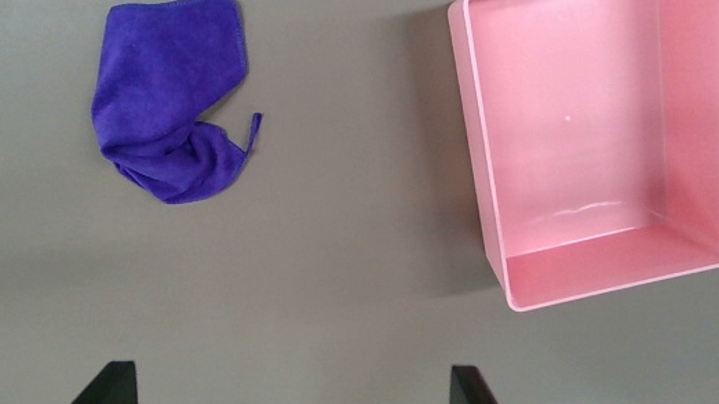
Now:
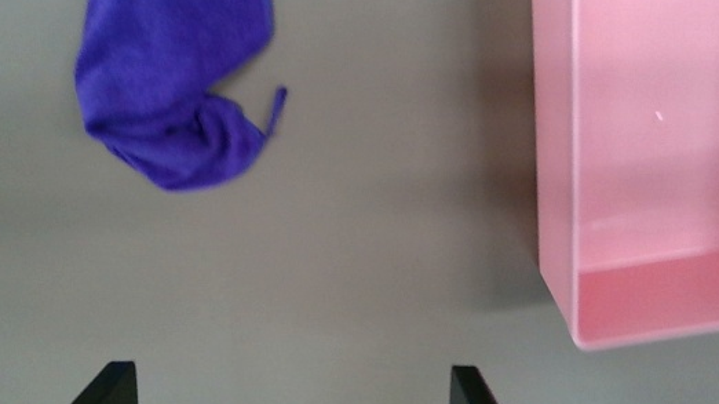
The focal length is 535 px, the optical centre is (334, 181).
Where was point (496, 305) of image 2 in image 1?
[453, 290]
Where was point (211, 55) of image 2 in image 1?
[199, 90]
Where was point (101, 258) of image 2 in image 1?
[114, 267]
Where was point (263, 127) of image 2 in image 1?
[244, 146]
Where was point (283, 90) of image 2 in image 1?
[258, 115]
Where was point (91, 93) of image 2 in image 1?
[105, 124]
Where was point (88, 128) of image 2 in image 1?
[103, 152]
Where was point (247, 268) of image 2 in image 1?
[237, 269]
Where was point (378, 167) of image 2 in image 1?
[340, 175]
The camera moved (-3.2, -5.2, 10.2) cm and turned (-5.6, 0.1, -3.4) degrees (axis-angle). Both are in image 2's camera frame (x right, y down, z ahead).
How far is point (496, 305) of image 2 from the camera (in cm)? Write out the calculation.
Match in image 1: (453, 290)
Lens distortion: small
Without the rotation = (453, 290) rotated by (5.6, -0.1, 3.4) degrees = (445, 243)
Shift in y = 243 - 305 = -62 px
Pixels from centre = 243 - 181 = 62 px
Depth = (focal length × move down - pixels from centre × move ahead) / shift = (535 × (-5.2) - 62 × 10.2) / (-62) = (-2782 - 632.4) / (-62) = -3414.4 / (-62) = 55.1 cm
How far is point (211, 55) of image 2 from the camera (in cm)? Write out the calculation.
Match in image 1: (199, 90)
Lens distortion: small
Without the rotation = (199, 90) rotated by (5.6, -0.1, 3.4) degrees = (202, 27)
Shift in y = 27 - 55 = -28 px
Pixels from centre = 27 - 181 = -154 px
Depth = (focal length × move down - pixels from centre × move ahead) / shift = (535 × (-5.2) - (-154) × 10.2) / (-28) = (-2782 - (-1570.8)) / (-28) = -1211.2 / (-28) = 43.3 cm
